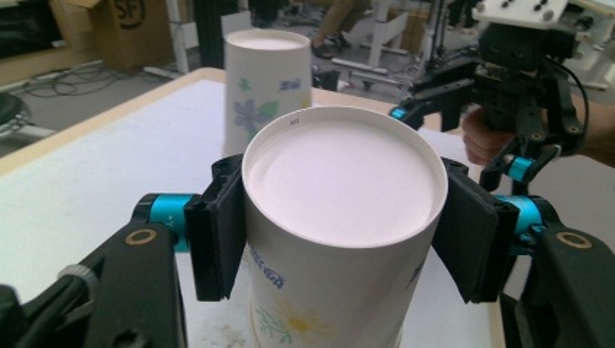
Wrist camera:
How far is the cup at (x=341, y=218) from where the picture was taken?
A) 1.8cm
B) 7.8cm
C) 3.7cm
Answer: B
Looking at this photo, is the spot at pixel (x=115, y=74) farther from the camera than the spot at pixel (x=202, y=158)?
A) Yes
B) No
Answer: A
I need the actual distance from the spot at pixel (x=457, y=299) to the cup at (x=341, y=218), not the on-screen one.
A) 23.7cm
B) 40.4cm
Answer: A
